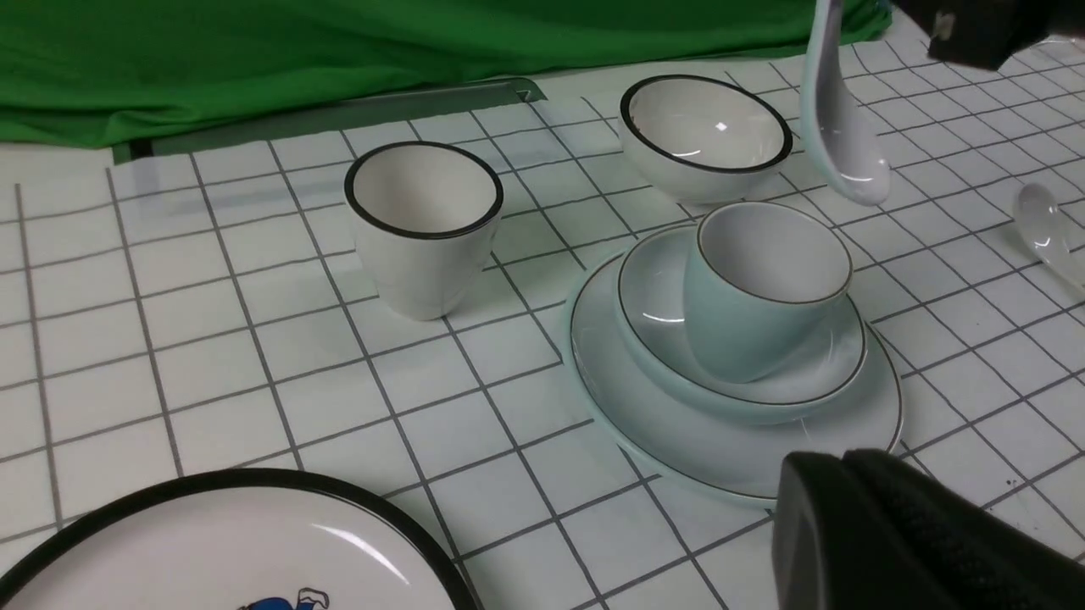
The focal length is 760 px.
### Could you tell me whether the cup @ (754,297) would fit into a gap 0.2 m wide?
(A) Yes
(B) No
(A) Yes

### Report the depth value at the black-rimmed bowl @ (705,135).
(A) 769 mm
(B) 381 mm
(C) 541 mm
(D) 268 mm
(C) 541 mm

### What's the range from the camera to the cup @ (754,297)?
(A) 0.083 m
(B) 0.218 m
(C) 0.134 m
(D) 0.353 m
(D) 0.353 m

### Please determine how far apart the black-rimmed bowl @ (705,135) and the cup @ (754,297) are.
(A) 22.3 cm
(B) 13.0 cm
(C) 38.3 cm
(A) 22.3 cm

